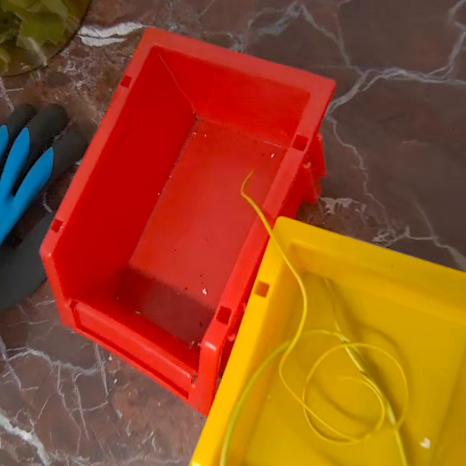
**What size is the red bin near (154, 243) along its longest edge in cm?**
about 18.5 cm

